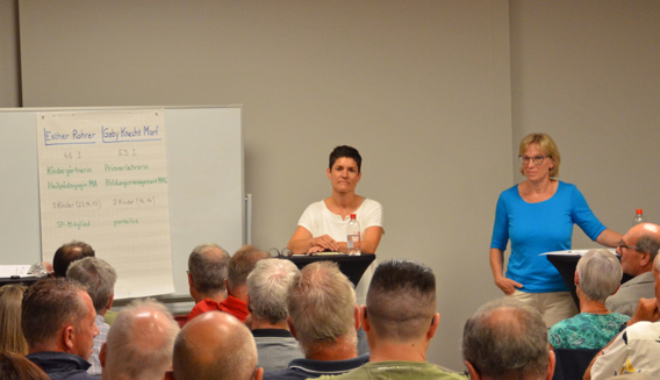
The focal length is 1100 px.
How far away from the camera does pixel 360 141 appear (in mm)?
7259

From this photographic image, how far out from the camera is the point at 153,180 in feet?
22.0

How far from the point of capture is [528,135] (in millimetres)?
7001

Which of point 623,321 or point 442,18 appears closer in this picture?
point 623,321

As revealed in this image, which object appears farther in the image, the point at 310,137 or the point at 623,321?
the point at 310,137

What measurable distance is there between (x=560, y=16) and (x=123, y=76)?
296 cm

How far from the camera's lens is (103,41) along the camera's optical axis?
6.90 m

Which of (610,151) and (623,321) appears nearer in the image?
(623,321)

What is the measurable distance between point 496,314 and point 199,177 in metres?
4.60

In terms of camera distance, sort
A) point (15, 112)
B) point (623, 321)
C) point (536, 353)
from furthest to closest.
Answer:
point (15, 112)
point (623, 321)
point (536, 353)

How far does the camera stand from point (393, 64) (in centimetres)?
728

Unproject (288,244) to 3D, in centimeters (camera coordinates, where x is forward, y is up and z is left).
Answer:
(682, -34, 26)

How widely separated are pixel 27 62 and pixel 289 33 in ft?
5.50

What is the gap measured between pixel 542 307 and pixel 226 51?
2559mm

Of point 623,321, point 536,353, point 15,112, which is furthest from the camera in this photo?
point 15,112

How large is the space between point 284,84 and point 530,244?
1910 millimetres

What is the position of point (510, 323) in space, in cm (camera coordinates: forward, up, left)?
(233, -28, -38)

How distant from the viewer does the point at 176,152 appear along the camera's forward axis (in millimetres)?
6749

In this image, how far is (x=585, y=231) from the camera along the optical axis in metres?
6.51

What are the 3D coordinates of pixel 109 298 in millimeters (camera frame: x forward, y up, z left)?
(4187, -414, 845)

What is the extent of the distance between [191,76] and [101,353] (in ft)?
14.8

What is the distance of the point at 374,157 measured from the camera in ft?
23.9

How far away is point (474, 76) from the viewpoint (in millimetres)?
7346
